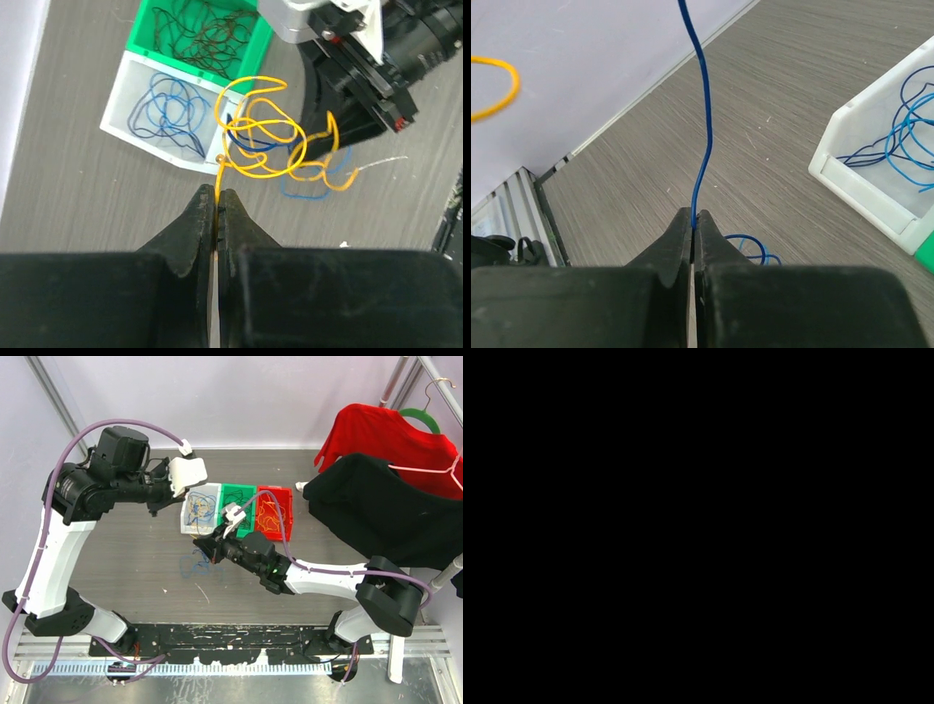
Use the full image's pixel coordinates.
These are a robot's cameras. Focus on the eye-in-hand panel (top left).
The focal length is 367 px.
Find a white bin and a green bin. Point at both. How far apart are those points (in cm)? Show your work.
White bin: pixel (113, 106), depth ≈ 53.0 cm
Green bin: pixel (140, 34), depth ≈ 51.8 cm
Gap in the image plane ≈ 11.0 cm
Depth gap = 53.0 - 51.8 = 1.2 cm
Total distance = √(gap in the image plane² + depth gap²) = √(11.0² + 1.2²) = 11.1 cm
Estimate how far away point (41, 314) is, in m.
0.031
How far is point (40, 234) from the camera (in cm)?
68.0
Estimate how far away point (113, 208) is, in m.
0.624
